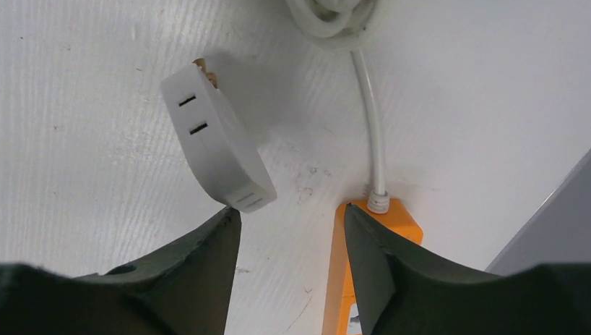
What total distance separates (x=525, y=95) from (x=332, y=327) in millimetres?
203

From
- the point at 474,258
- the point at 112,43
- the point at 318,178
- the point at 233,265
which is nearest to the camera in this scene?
the point at 233,265

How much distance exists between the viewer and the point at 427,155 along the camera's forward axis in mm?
201

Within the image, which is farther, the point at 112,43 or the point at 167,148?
the point at 167,148

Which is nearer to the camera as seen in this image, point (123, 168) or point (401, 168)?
point (123, 168)

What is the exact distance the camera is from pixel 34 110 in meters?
0.155

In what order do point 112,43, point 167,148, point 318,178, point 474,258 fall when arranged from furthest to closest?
point 474,258
point 318,178
point 167,148
point 112,43

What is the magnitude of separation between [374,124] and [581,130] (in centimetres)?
15.6

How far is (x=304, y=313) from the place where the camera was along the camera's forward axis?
0.255 metres

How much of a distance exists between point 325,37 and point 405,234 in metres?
0.124

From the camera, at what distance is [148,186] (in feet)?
0.602

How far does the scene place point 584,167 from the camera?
228mm

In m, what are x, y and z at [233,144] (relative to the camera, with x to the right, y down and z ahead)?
(-0.023, -0.009, 0.114)

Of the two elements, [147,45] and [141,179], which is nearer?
[147,45]

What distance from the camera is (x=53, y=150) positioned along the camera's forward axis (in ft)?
0.544

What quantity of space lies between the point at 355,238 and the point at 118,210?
14.9 cm

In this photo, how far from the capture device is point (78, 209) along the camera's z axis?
184 millimetres

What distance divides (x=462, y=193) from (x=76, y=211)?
25.4 cm

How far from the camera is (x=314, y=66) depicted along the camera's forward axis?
0.545 ft

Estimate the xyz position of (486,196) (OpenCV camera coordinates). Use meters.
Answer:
(0.140, 0.021, 0.226)

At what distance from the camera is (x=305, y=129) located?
18.2cm

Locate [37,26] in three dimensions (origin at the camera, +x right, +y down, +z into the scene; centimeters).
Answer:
(-11.8, -6.4, 14.0)

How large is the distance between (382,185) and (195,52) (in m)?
0.132
